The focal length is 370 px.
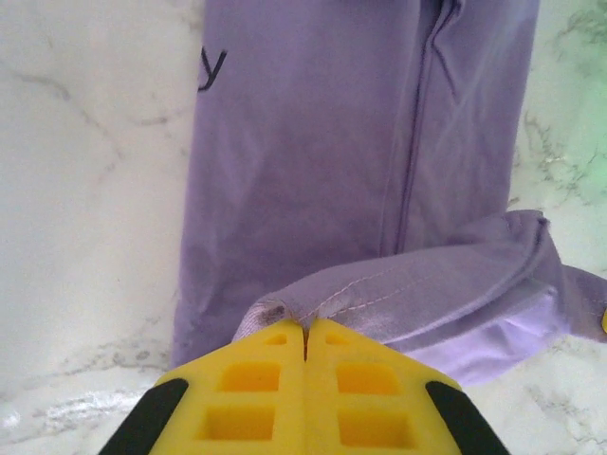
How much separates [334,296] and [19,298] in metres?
0.133

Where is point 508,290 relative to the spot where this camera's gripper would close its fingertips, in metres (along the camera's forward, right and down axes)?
(0.036, 0.073, -0.007)

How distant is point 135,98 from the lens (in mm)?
157

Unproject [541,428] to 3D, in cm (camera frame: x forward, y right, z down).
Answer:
(31.9, 20.7, 17.6)

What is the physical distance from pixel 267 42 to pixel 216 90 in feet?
0.115

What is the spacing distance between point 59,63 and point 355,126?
0.136 meters

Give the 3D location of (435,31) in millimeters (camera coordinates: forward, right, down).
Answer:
(213, 77, -112)

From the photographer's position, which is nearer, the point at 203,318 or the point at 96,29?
the point at 96,29

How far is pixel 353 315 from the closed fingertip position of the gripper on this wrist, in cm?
1.6

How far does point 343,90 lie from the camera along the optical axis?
0.636 ft

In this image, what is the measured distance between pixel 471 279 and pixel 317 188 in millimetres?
94

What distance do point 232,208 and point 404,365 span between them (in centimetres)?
12.5

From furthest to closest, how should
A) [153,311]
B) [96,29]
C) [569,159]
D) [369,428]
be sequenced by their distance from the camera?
[569,159] > [153,311] > [96,29] > [369,428]

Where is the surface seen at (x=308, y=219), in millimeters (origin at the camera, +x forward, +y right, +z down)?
(193, 3, -3)

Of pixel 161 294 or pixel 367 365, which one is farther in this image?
pixel 161 294

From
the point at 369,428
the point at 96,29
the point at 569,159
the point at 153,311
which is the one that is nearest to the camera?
the point at 369,428

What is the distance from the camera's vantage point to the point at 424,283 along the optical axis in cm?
11.5

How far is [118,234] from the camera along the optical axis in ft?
0.528

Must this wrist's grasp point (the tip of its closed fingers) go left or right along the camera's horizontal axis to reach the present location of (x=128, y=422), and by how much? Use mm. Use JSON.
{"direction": "left", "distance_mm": 27}

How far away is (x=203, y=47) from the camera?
0.166m

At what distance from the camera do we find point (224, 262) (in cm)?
17.8

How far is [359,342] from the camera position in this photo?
79 mm

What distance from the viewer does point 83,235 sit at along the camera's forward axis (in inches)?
6.11

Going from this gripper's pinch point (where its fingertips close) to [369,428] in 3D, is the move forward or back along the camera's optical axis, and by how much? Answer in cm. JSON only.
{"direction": "back", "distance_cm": 3.4}

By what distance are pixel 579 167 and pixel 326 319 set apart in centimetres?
30.5

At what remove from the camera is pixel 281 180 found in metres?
0.185

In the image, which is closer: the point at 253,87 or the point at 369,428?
the point at 369,428
